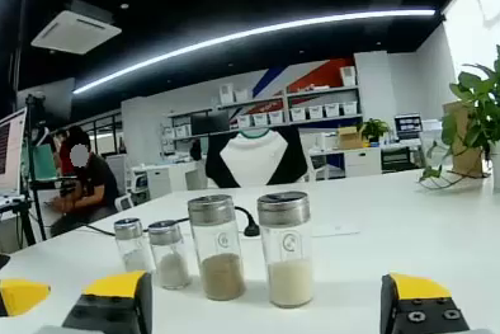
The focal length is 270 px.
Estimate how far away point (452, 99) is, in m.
3.444
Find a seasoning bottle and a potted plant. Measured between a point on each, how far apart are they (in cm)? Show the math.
Seasoning bottle: pixel (284, 215), depth ≈ 26.0 cm
Potted plant: pixel (375, 128), depth ≈ 289.9 cm
Difference in the image plane ≈ 129.9 cm
Depth difference = 289.9 - 26.0 = 263.9 cm
Total distance = sqrt(difference in the image plane^2 + depth difference^2) = sqrt(129.9^2 + 263.9^2) = 294.1 cm
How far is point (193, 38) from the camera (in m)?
3.868
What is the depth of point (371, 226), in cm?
48.4
